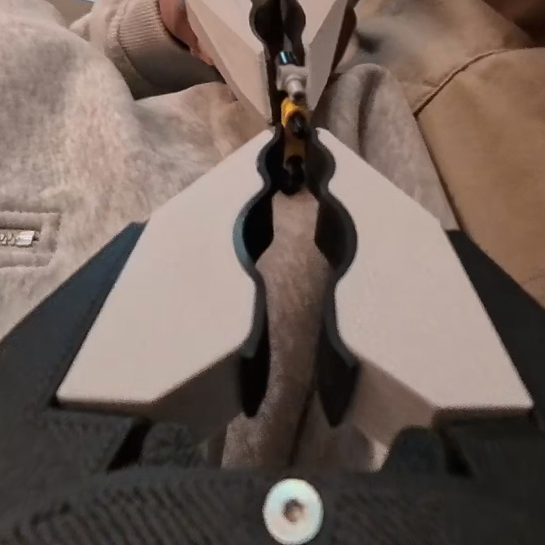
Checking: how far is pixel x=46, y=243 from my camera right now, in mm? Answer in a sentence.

The estimated depth of pixel x=46, y=243 from the camera is 169 mm.

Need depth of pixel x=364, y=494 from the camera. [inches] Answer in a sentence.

The z-distance from the camera to pixel x=364, y=494 is 2 in.

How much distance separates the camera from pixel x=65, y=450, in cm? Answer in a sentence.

The depth of pixel x=65, y=450 is 7 cm.

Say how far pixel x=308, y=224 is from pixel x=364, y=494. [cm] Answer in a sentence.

The straight-line distance between pixel x=308, y=224 and pixel x=364, y=494 is 13 cm.

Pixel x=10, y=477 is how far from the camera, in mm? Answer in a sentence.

Pixel x=10, y=477 is at a depth of 64 mm.

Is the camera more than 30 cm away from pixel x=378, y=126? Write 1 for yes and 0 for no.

0

